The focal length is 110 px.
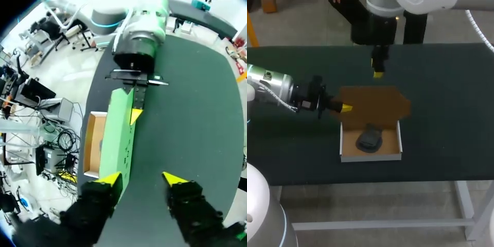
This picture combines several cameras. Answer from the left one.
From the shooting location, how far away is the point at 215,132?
286 millimetres

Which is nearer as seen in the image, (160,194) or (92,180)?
(160,194)

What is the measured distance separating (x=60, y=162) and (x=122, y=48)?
3.982ft

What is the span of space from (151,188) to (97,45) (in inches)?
71.69

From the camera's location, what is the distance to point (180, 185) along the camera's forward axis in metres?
0.065

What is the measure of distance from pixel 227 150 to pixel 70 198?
1699 mm

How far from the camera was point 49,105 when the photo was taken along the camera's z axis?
0.957 metres

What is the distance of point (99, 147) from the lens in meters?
0.347

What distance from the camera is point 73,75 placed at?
1.421 metres

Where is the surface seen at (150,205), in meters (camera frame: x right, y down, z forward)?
(0.081, 0.277, 0.279)

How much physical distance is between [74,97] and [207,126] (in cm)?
144.3

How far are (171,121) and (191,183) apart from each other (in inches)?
11.24

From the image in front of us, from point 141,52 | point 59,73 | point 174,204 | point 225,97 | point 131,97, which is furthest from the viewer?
point 59,73

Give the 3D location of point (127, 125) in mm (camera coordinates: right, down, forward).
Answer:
(8, 4, 208)

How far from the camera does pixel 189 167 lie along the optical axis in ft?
0.930

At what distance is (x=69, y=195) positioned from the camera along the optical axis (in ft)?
3.617

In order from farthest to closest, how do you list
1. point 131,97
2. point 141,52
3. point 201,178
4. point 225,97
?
point 225,97, point 201,178, point 131,97, point 141,52

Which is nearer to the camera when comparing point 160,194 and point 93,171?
point 160,194

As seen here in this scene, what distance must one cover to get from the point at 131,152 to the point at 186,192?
9.75 inches

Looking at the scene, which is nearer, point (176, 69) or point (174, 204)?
point (174, 204)

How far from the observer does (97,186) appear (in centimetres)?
7.5

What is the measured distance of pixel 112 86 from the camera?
385 millimetres

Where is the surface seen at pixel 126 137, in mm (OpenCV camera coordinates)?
(7, 28, 216)
